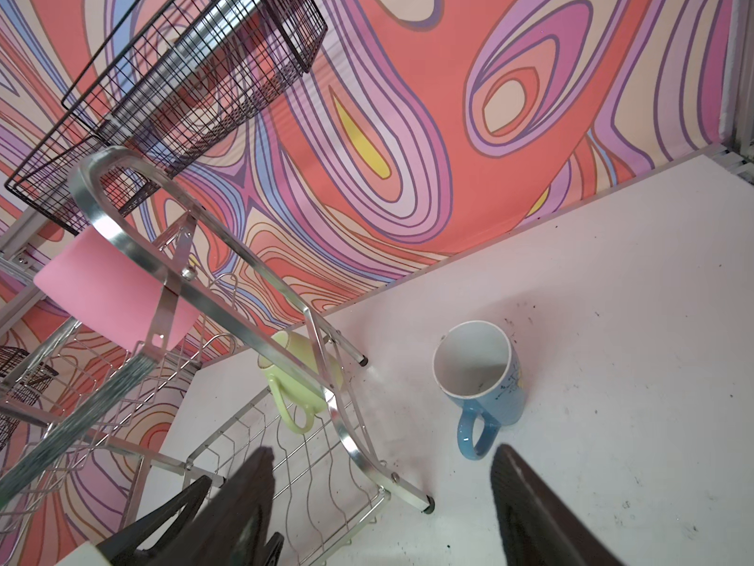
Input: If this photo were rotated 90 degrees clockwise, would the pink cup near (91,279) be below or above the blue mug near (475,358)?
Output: Above.
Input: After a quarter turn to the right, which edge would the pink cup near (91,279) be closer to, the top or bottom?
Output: Top.
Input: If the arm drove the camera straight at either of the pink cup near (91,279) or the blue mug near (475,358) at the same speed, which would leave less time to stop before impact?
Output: The pink cup.
